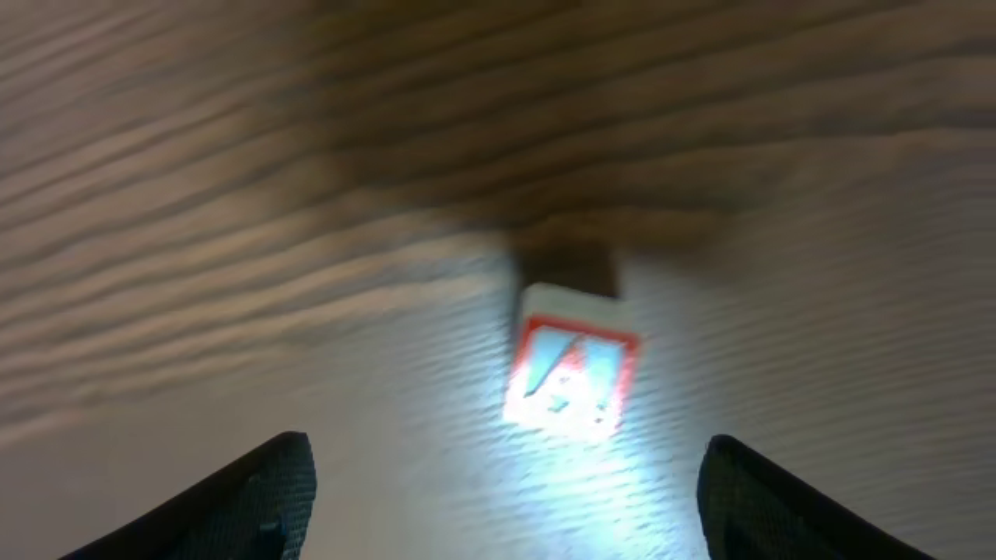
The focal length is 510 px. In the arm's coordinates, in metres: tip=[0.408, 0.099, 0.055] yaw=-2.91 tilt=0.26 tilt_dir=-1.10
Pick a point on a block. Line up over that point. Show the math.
Block: pixel (575, 378)
Going straight down, the gripper lands at: (507, 385)
Gap right in the image ≈ 0.017 m
Gap up in the image ≈ 0.002 m
Image right, in the arm's axes = (cos(yaw), sin(yaw)) = (cos(-2.91), sin(-2.91)) = (-0.973, -0.230)
Image up, in the arm's axes = (-sin(yaw), cos(yaw)) = (0.230, -0.973)
Move = gap right · image right + gap up · image up = 0.017 · (-0.973, -0.230) + 0.002 · (0.230, -0.973) = (-0.016, -0.006) m
New position = tip + move = (0.408, 0.099) + (-0.016, -0.006) = (0.392, 0.093) m
Distance to move = √((-0.016)² + (-0.006)²) = 0.017 m
Lined up before the move (within 0.02 m)? 0.017 < 0.02, so yes
